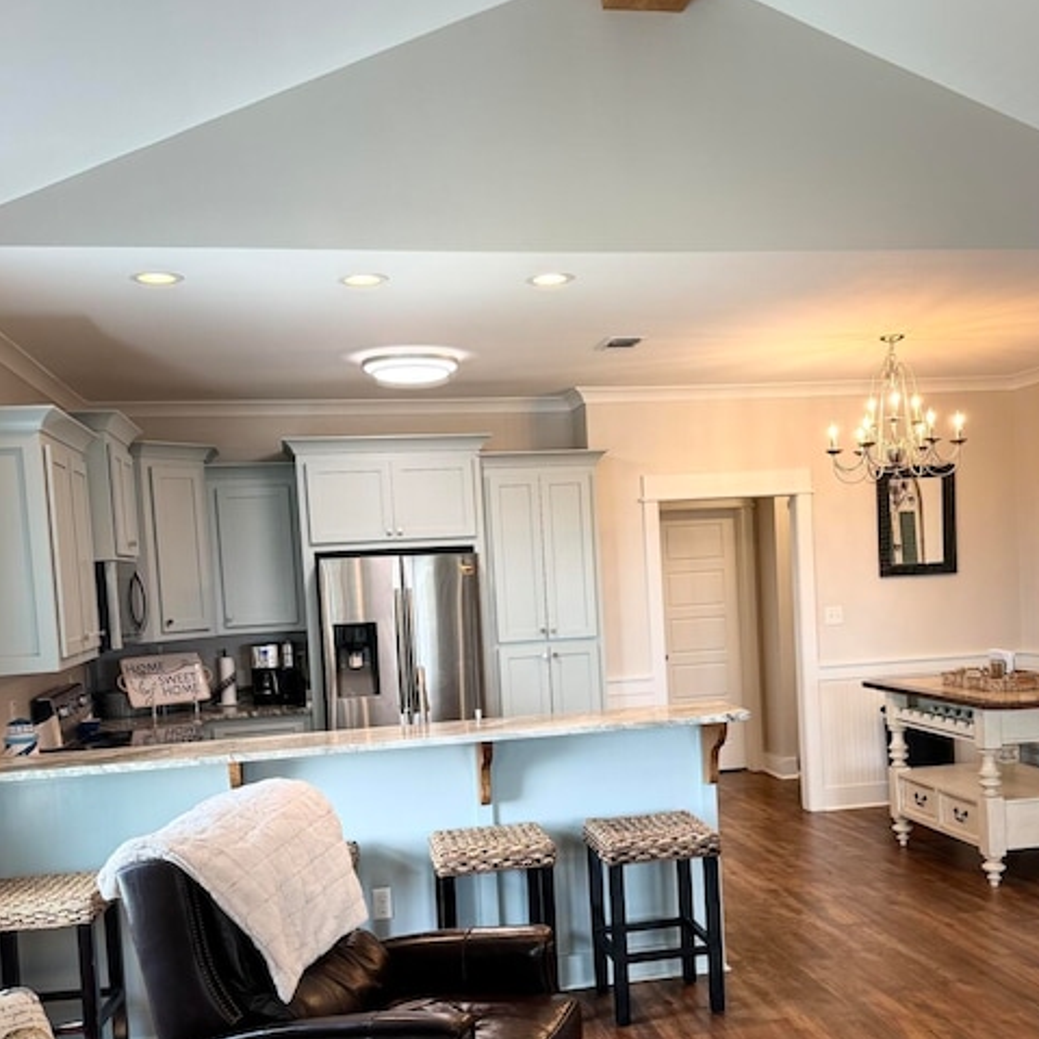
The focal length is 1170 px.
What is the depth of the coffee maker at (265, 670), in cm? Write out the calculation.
Endpoints: (264, 642), (266, 706)
Actual size ≈ 35.8 cm
Size in pixels = √((266 − 264)² + (706 − 642)²) = 64 px
Distance = focal length × actual size / size in pixels = 1170 × 35.8 / 64 = 654.5 cm
